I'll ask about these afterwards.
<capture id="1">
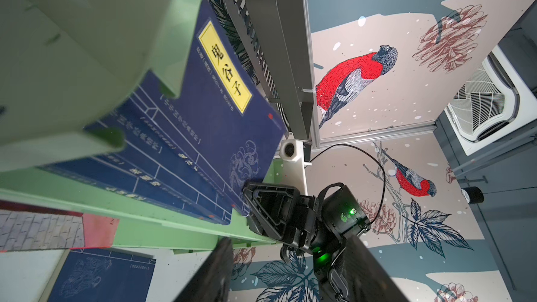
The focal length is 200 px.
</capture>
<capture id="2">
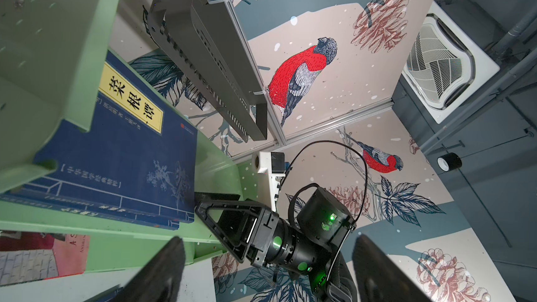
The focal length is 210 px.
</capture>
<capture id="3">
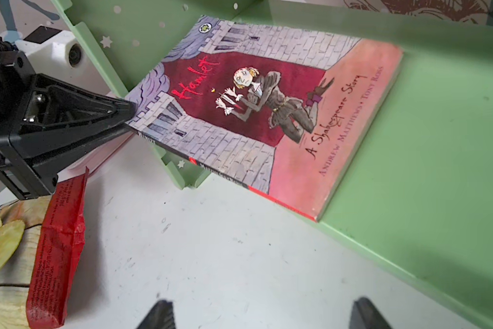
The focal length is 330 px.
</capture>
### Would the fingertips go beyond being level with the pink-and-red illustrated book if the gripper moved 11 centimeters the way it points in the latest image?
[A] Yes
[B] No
B

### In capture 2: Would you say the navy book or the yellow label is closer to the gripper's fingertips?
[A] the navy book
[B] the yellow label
A

